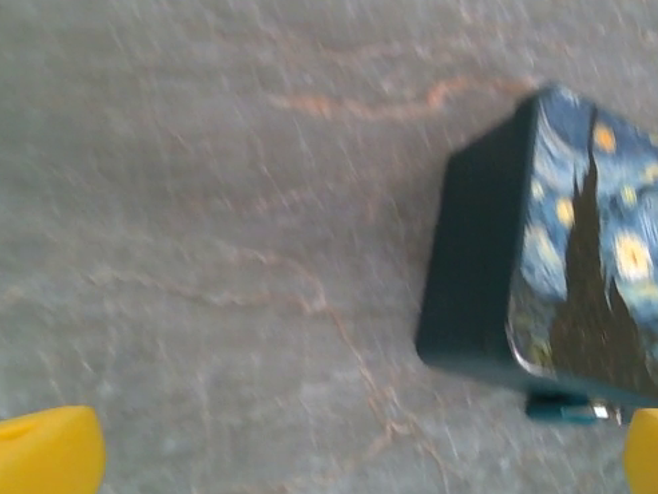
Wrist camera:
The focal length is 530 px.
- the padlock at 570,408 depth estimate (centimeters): 24.9
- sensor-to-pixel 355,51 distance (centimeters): 28.4
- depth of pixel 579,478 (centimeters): 27.6
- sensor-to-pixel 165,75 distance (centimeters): 24.4
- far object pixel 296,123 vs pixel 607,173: pixel 296,123
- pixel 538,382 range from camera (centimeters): 20.5
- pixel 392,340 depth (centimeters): 25.5
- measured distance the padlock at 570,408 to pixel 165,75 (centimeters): 24.8
